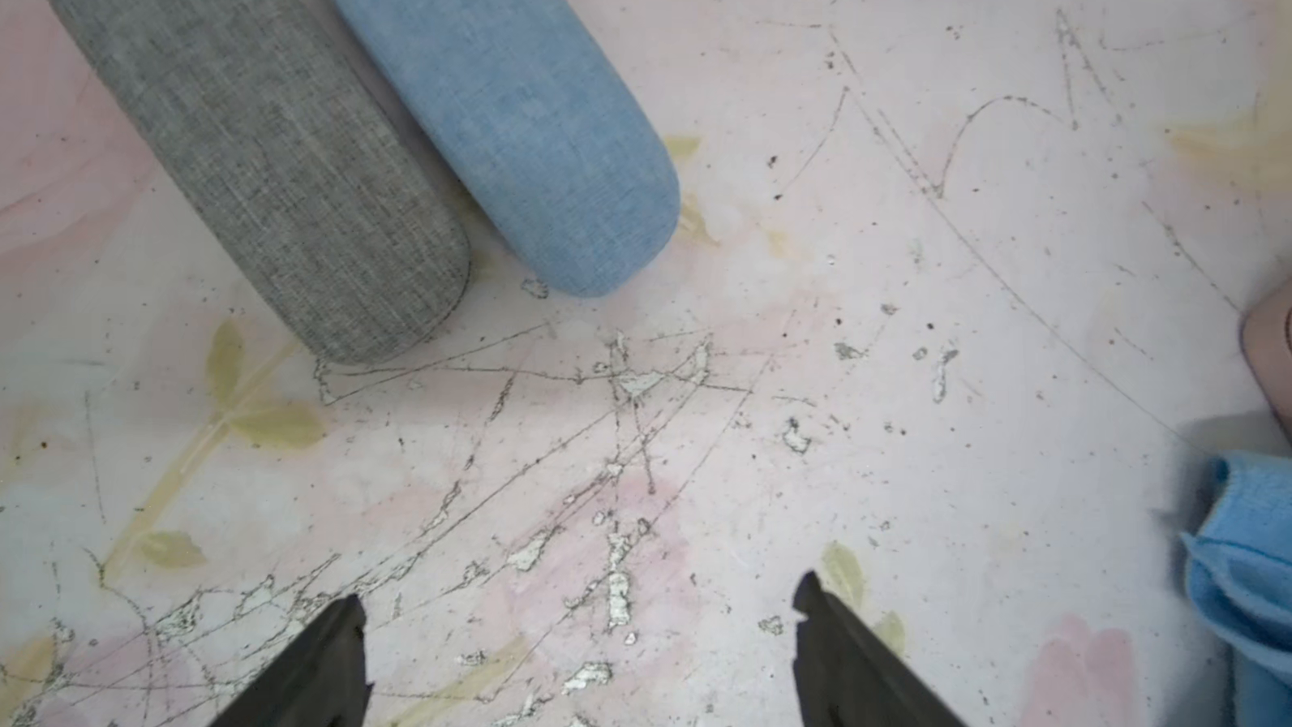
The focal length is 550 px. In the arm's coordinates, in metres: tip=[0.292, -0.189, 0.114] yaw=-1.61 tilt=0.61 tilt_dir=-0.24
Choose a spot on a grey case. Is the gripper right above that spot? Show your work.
Grey case: pixel (245, 116)
Going straight down, the gripper lands at: (546, 510)
Error right in the picture ≈ -0.090 m
Error up in the picture ≈ 0.113 m
Picture right, in the arm's axes = (cos(yaw), sin(yaw)) = (cos(-1.61), sin(-1.61)) = (-0.039, -0.999)
Picture up, in the arm's axes = (-sin(yaw), cos(yaw)) = (0.999, -0.039)
Move = error right × picture right + error up × picture up = -0.090 × (-0.039, -0.999) + 0.113 × (0.999, -0.039) = (0.116, 0.086) m
New position = tip + move = (0.292, -0.189) + (0.116, 0.086) = (0.408, -0.103) m
Distance to move = √(0.116² + 0.086²) = 0.144 m
Lined up (within 0.02 m)? 0.144 ≥ 0.02, so no
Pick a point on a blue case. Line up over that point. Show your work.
Blue case: pixel (480, 66)
Going straight down, the gripper lands at: (546, 510)
Error right in the picture ≈ -0.024 m
Error up in the picture ≈ 0.130 m
Picture right, in the arm's axes = (cos(yaw), sin(yaw)) = (cos(-1.61), sin(-1.61)) = (-0.039, -0.999)
Picture up, in the arm's axes = (-sin(yaw), cos(yaw)) = (0.999, -0.039)
Move = error right × picture right + error up × picture up = -0.024 × (-0.039, -0.999) + 0.130 × (0.999, -0.039) = (0.131, 0.019) m
New position = tip + move = (0.292, -0.189) + (0.131, 0.019) = (0.423, -0.170) m
Distance to move = √(0.131² + 0.019²) = 0.132 m
Lined up before the move (within 0.02 m)? 0.132 ≥ 0.02, so no
